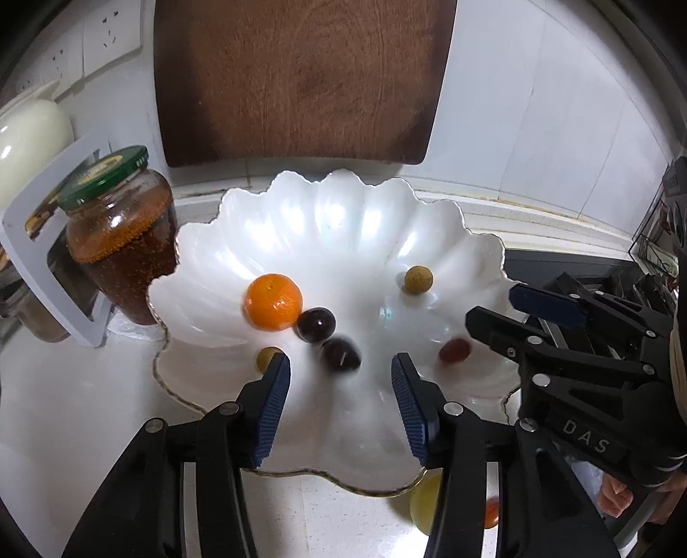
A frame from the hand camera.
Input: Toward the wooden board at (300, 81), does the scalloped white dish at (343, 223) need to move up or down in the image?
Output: Up
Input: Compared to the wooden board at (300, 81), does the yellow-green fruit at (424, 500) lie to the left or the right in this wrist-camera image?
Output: Right
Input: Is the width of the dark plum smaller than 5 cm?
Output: Yes
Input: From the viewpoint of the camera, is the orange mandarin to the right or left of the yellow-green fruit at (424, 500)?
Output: Left
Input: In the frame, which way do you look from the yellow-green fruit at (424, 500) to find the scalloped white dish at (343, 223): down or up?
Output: Up
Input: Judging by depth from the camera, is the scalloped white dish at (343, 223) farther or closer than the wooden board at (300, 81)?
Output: Farther
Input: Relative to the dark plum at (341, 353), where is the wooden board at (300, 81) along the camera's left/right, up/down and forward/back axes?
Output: Left: 3.5 cm, then up: 22.0 cm, then back: 0.1 cm
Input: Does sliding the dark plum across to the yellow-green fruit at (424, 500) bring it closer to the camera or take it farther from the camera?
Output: Closer
